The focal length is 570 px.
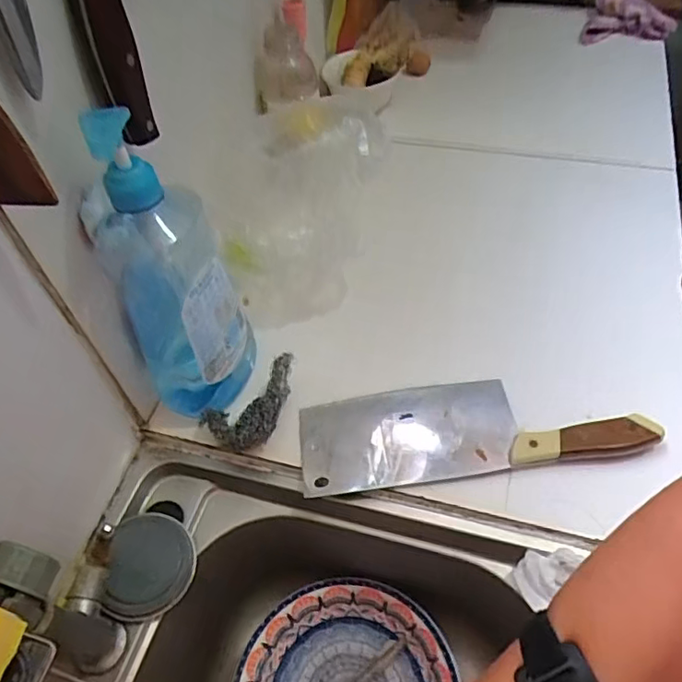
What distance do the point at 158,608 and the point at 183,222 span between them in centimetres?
31.0

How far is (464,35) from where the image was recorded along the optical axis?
1004 millimetres

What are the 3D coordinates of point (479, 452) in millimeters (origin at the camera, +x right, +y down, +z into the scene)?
(120, 96, 489)

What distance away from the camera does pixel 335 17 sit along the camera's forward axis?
740 millimetres

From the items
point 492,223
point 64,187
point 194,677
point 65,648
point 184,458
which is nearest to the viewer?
point 64,187

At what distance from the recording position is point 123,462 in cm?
51.2

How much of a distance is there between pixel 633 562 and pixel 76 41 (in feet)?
1.44

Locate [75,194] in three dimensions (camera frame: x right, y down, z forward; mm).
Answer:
(-184, -101, 392)

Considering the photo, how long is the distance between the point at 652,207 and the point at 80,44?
0.70 metres

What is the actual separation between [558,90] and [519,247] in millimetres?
466

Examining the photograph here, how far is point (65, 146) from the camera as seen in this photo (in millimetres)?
379

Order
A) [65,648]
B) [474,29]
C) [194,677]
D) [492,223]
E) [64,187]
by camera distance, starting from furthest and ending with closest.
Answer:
[474,29], [492,223], [194,677], [65,648], [64,187]

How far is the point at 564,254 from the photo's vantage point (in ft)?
2.56

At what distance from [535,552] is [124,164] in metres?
0.42

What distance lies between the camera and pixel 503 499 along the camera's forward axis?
18.39 inches

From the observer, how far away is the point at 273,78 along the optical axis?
0.59 m

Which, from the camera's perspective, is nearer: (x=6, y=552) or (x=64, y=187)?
(x=6, y=552)

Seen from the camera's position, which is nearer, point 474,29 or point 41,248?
point 41,248

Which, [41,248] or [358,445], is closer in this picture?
[41,248]

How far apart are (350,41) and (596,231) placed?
1.409 feet

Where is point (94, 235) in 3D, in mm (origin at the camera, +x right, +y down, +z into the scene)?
(-178, -76, 408)

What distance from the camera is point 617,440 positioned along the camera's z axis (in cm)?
47.5

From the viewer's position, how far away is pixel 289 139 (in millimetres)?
513
